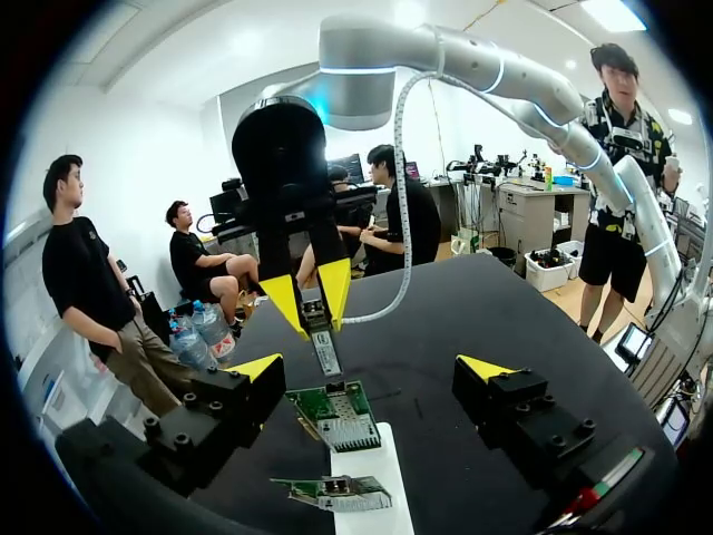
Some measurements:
Please tell me the depth of the cards at column 340, row 415 as seen from the camera. Measure in cm. Tell me briefly.
Answer: Close to 18 centimeters.
Which one is closer to the lens, pixel column 358, row 465 or pixel column 482, row 293, in this image? Answer in a sentence.
Answer: Pixel column 358, row 465 is in front.
Say the depth of pixel column 169, row 303. Measure in cm. Tell me briefly.
Answer: 152 centimeters or so.
Can you tell how far pixel column 304, row 360 is from the camera in cm? Tell me briefly.
Answer: Around 40 centimeters.
What's the range from the camera to pixel column 205, row 271 in cm? Tell me briefly.
Answer: Roughly 154 centimeters from the viewpoint.
